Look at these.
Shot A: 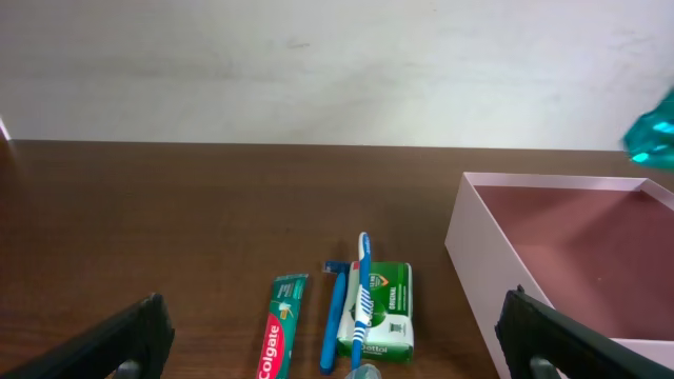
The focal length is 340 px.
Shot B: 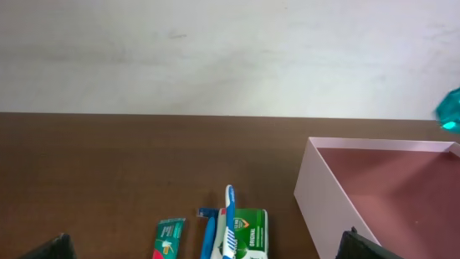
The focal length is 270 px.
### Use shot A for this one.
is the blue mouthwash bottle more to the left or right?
right

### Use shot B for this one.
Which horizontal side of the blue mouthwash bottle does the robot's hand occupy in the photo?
left

